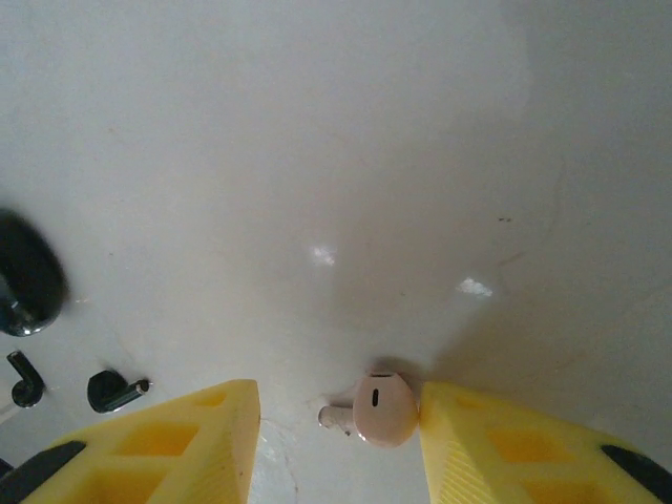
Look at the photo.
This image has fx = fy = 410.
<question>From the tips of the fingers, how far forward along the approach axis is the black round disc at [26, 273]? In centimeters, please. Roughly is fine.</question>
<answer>5 cm.</answer>
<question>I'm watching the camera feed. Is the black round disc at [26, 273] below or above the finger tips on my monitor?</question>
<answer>Above.</answer>
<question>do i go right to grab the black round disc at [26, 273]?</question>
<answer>No.</answer>
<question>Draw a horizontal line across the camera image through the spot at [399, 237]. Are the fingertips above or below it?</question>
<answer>Below.</answer>
